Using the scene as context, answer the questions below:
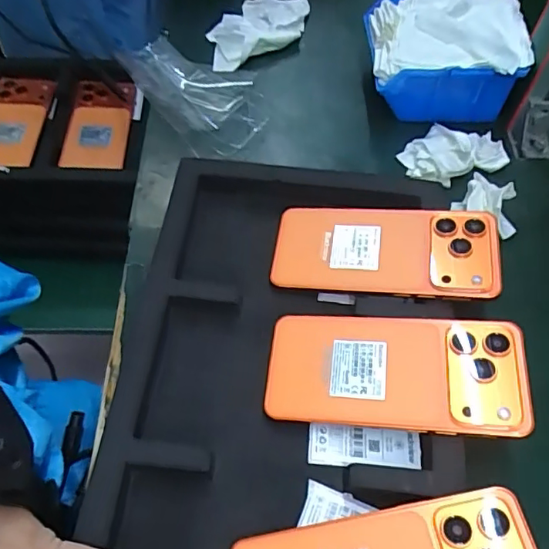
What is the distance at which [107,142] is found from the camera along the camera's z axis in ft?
2.127

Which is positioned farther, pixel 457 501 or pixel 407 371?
pixel 407 371

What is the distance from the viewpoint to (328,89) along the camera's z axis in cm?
54.2

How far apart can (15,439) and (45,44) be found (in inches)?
25.33

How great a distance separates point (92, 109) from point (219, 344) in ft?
1.406

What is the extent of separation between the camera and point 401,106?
50.6 cm

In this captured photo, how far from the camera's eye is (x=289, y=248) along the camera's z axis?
0.409 metres

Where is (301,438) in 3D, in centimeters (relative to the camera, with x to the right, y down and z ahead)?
(1.7, 10.7, 34.6)

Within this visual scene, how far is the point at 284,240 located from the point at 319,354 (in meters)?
0.098

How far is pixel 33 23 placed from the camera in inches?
28.08

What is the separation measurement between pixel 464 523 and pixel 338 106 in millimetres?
390

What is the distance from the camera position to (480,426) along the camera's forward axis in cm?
31.6

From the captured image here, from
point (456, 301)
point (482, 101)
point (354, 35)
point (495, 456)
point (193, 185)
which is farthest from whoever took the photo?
point (354, 35)

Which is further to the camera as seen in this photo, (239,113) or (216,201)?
(239,113)

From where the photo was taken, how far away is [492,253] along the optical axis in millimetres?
375

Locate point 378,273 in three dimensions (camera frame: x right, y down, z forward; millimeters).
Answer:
(77, -1, 389)

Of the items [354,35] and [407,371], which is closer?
[407,371]

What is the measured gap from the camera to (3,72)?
2.216 feet

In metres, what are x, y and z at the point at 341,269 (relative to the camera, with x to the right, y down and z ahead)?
(0.051, -0.004, 0.397)

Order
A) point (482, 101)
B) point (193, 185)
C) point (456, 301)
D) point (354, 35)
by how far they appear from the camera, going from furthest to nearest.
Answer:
point (354, 35) → point (482, 101) → point (193, 185) → point (456, 301)

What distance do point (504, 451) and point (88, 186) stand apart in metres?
0.490

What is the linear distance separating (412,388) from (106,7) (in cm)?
68.5

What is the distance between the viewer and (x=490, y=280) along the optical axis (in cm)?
36.8
